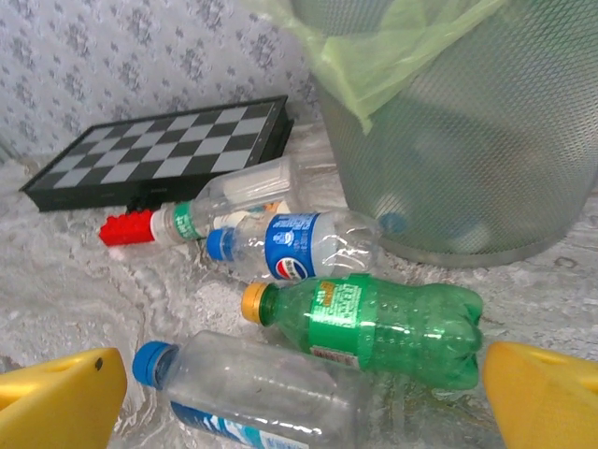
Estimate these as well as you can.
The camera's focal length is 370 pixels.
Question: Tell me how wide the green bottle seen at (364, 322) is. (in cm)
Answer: 5.7 centimeters, roughly.

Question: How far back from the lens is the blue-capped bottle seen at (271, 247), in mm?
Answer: Its depth is about 293 millimeters.

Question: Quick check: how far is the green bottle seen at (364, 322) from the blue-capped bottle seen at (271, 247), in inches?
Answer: About 4.2 inches, straight-line.

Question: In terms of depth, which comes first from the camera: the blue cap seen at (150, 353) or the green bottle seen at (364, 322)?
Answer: The green bottle is in front.

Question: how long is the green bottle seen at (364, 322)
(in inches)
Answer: around 6.2 inches

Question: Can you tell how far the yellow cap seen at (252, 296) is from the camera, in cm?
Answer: I'd say 26.5 centimeters.

